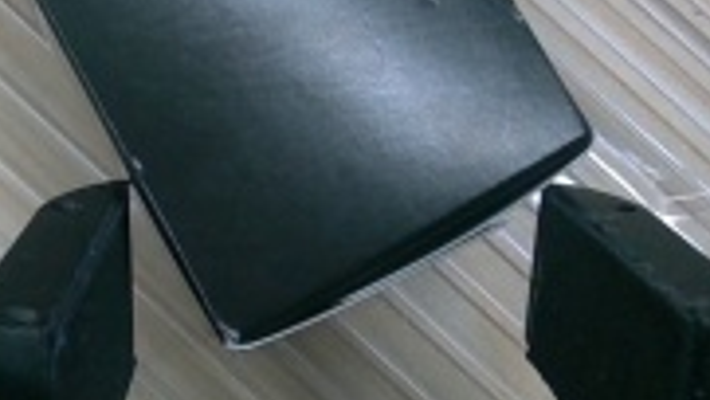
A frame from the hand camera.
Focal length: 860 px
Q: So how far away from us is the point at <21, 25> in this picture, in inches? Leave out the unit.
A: 5.8
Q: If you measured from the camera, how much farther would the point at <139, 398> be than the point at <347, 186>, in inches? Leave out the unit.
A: 1.1
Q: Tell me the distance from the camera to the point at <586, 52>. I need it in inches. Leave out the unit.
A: 6.6
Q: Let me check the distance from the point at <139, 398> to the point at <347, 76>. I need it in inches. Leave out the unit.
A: 2.6
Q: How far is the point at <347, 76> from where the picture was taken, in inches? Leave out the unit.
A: 4.7
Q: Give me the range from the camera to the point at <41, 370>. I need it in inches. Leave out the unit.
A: 2.6
